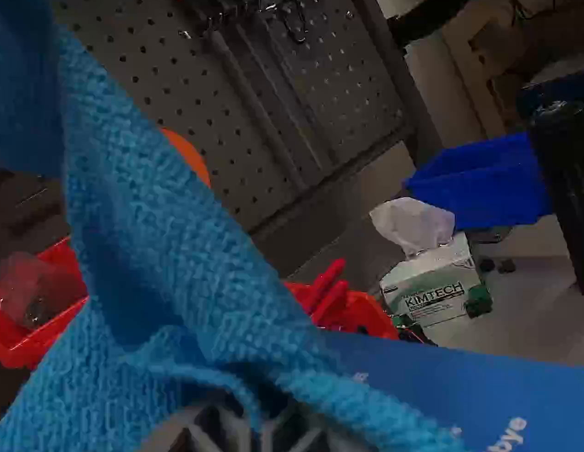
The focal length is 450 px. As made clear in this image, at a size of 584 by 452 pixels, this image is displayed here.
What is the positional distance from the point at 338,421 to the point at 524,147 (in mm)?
559

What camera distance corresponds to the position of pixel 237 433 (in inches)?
3.67

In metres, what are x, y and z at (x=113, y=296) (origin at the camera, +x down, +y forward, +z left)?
(0.019, 0.119, 0.049)

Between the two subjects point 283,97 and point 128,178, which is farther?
point 283,97

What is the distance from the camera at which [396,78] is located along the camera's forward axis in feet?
2.19

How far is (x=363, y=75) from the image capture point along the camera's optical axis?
633mm

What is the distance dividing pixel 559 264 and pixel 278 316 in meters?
0.56

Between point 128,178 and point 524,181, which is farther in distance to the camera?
point 524,181

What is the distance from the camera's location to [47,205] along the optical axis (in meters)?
0.41

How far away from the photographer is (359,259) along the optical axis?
0.57 m

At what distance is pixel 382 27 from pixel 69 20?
426mm

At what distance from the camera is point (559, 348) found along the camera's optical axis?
1.387 feet

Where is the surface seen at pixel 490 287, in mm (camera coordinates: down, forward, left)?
(78, 581, -261)

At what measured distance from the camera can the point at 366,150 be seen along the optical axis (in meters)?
0.62

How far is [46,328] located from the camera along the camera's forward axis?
0.26 meters

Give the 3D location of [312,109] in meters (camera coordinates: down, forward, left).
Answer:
(-0.148, 0.573, -0.028)

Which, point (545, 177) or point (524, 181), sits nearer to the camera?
point (545, 177)

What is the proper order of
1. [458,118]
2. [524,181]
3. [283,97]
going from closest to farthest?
[524,181]
[283,97]
[458,118]

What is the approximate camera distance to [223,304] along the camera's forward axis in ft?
0.35

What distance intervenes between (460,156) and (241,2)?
0.35 meters

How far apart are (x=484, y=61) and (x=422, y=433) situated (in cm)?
96.2

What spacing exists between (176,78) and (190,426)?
0.46m

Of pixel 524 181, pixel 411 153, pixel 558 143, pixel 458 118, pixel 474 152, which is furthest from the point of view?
pixel 458 118
